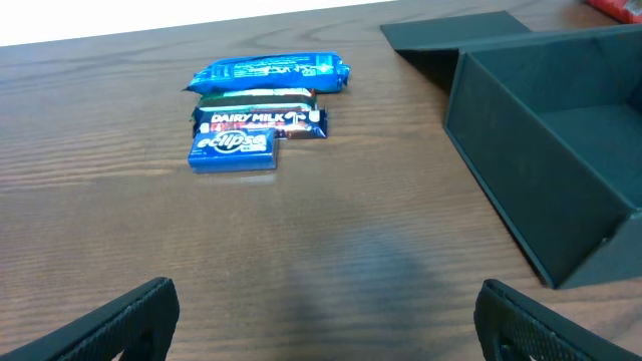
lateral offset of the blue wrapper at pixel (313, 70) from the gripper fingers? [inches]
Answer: Left by 0.4 in.
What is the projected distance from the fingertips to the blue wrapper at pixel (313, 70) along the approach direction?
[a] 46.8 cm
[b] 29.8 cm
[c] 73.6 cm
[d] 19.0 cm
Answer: [b]
